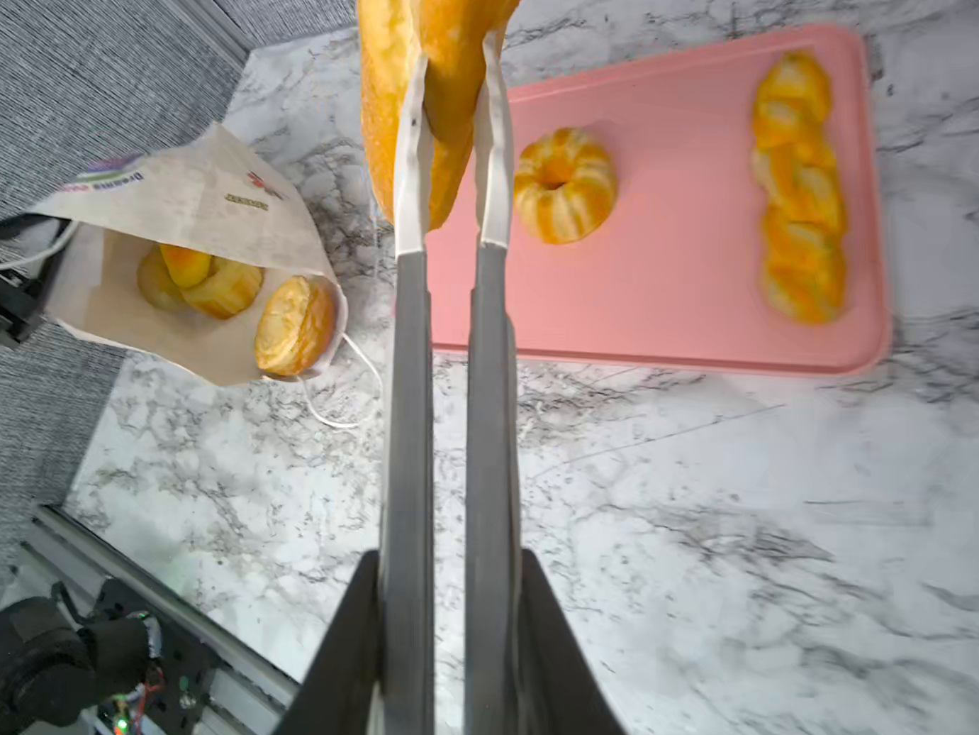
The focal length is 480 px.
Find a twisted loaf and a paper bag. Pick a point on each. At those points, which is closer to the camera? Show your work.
Twisted loaf: pixel (802, 193), depth ≈ 32.3 cm
Paper bag: pixel (205, 200), depth ≈ 42.7 cm
Depths: 32.3 < 42.7
Closer: twisted loaf
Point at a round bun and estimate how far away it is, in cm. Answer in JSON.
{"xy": [297, 325], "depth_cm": 46.0}
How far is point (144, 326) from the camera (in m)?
0.43
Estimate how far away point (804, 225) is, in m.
0.32
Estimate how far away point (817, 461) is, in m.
0.30
